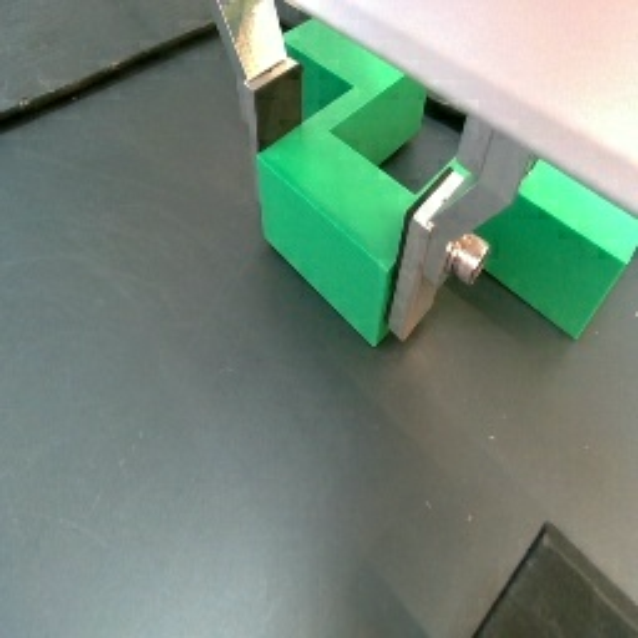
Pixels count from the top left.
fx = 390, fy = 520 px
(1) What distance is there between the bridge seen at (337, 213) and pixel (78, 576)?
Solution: Approximately 0.112 metres.
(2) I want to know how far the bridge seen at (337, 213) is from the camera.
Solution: Roughly 0.138 metres from the viewpoint.
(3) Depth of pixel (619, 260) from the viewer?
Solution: About 0.119 metres.
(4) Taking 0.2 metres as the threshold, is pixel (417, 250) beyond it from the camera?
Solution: Nope
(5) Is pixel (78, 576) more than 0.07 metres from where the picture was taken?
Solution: Yep
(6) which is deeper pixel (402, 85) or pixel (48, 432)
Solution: The more distant is pixel (402, 85).
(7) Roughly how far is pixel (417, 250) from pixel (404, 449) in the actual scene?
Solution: Approximately 0.046 metres.
